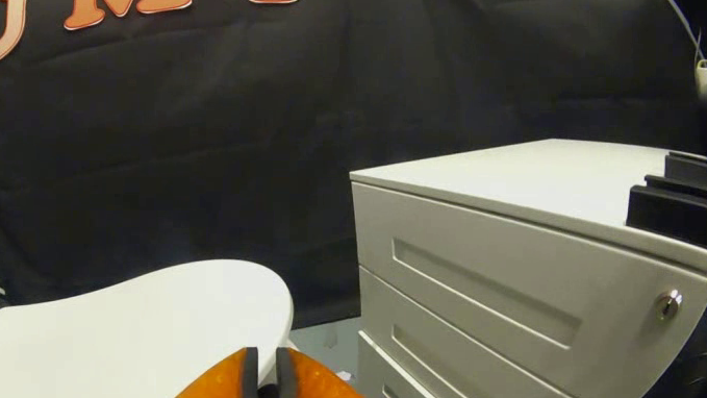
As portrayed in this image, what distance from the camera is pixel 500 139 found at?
1.11 m

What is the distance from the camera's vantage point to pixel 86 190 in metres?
0.77

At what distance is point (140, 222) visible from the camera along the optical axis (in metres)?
0.87

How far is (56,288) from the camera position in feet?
2.66

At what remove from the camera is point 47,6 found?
513 millimetres

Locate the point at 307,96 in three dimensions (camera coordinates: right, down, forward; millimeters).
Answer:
(-122, -347, 942)

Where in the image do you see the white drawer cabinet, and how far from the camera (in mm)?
[496,285], 238 mm

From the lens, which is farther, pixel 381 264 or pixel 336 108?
pixel 336 108

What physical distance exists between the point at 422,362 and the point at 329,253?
2.697 feet

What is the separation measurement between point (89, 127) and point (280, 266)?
808 millimetres

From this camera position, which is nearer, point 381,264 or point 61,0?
point 381,264

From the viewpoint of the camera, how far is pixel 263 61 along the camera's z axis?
85.9 cm

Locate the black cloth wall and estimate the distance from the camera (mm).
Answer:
[235, 140], 902 mm

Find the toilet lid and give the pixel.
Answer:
(90,369)

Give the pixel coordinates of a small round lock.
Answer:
(668, 304)

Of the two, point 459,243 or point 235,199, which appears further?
point 235,199

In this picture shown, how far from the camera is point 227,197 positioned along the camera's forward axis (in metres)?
0.95

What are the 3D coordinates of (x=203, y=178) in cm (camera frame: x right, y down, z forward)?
(-43.0, -7.0, 90.1)

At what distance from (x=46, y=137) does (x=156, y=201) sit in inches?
17.19

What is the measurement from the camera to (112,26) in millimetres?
648

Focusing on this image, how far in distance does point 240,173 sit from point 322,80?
404mm
